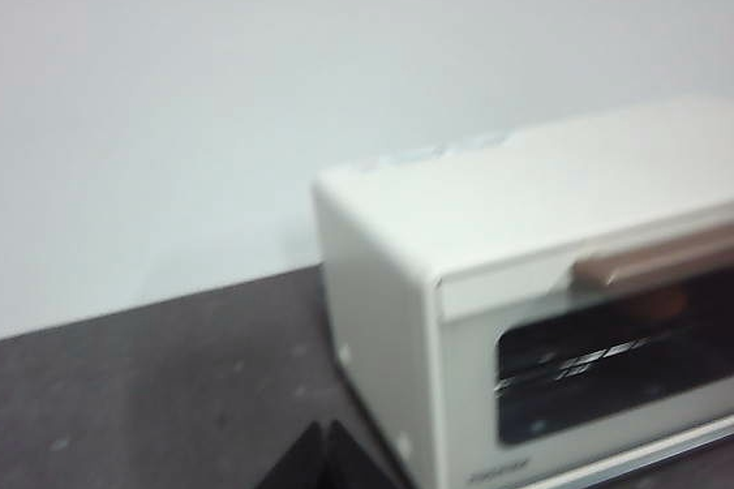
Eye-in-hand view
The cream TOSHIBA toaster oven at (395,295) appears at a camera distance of 322 mm.
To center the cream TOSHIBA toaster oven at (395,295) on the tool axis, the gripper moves 37 mm right and 42 mm down.
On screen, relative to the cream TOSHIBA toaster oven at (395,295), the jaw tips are lower.
